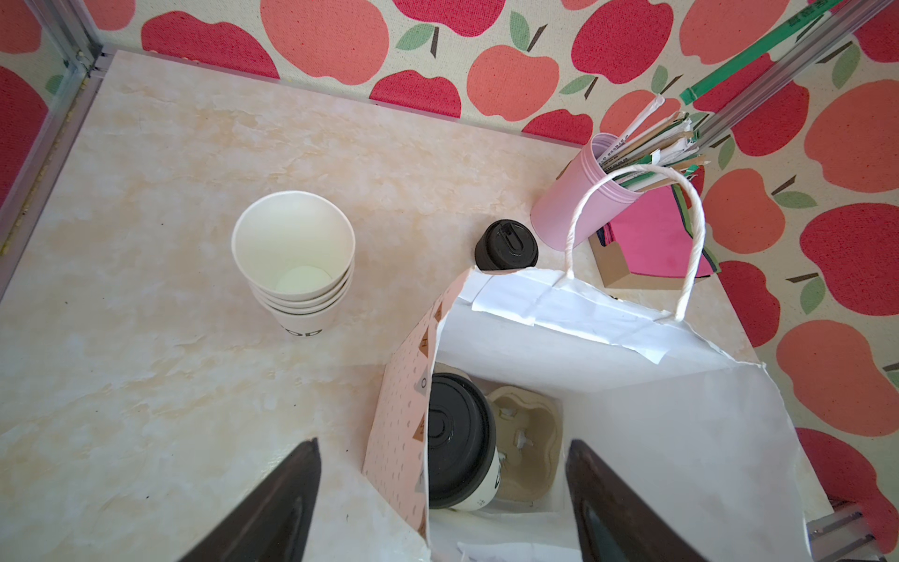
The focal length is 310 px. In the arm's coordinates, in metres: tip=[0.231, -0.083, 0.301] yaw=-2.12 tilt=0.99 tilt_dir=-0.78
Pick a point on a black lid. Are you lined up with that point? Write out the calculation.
Black lid: pixel (460, 416)
Where the gripper would land if lowered vertically: (354, 453)
Offset right in the picture ≈ 0.052 m
Offset up in the picture ≈ 0.022 m
Picture right, in the arm's axes = (cos(yaw), sin(yaw)) = (cos(-2.12), sin(-2.12)) = (-0.522, -0.853)
Picture up, in the arm's axes = (-sin(yaw), cos(yaw)) = (0.853, -0.522)
Move = offset right · picture right + offset up · picture up = 0.052 · (-0.522, -0.853) + 0.022 · (0.853, -0.522) = (-0.008, -0.056) m
New position = tip + move = (0.231, -0.083) + (-0.008, -0.056) = (0.223, -0.139) m
Length of the move = √((-0.008)² + (-0.056)²) = 0.057 m
Lined up (within 0.02 m)? 0.057 ≥ 0.02, so no
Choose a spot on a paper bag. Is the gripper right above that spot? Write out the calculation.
Paper bag: pixel (679, 412)
Where the gripper would land if lowered vertically: (354, 453)
Offset right in the picture ≈ 0.221 m
Offset up in the picture ≈ 0.025 m
Picture right, in the arm's axes = (cos(yaw), sin(yaw)) = (cos(-2.12), sin(-2.12)) = (-0.522, -0.853)
Picture up, in the arm's axes = (-sin(yaw), cos(yaw)) = (0.853, -0.522)
Move = offset right · picture right + offset up · picture up = 0.221 · (-0.522, -0.853) + 0.025 · (0.853, -0.522) = (-0.094, -0.202) m
New position = tip + move = (0.231, -0.083) + (-0.094, -0.202) = (0.137, -0.285) m
Length of the move = √((-0.094)² + (-0.202)²) = 0.223 m
Lined up (within 0.02 m)? 0.223 ≥ 0.02, so no
